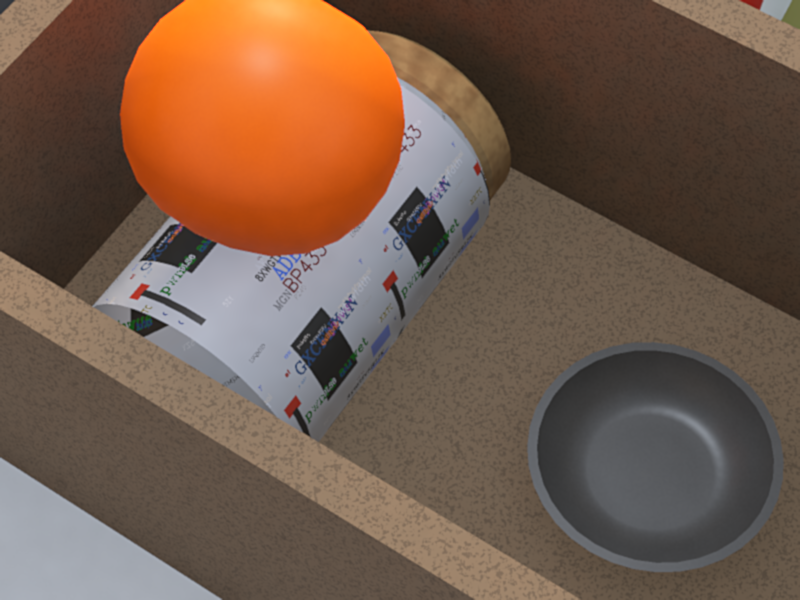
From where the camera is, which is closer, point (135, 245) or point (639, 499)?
point (639, 499)

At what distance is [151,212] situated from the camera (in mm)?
643

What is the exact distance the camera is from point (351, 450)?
59.6 cm

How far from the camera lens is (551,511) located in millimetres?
566

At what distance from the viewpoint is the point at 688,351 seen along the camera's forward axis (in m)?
0.595

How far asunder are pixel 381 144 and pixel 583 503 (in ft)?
0.489

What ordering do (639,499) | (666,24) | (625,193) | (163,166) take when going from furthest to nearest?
(625,193) > (639,499) > (666,24) > (163,166)

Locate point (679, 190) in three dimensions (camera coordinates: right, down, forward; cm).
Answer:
(9.1, -3.6, 60.4)

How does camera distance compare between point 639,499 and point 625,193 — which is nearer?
point 639,499

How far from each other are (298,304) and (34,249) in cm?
10.6

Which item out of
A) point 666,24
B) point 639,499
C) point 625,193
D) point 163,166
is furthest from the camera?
point 625,193

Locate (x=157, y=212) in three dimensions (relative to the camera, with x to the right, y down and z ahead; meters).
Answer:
(-0.084, -0.030, 0.643)

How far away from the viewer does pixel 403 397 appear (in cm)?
60.6

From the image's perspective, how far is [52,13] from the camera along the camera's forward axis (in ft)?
1.765

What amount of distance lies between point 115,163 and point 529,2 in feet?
0.485

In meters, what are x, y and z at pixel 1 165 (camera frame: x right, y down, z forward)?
(-0.119, -0.040, 0.552)

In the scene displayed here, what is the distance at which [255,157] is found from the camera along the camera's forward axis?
48.0 cm

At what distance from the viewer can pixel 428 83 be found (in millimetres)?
578

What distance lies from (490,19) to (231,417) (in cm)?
18.7

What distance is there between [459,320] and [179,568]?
0.126 meters

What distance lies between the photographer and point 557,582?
0.572 metres
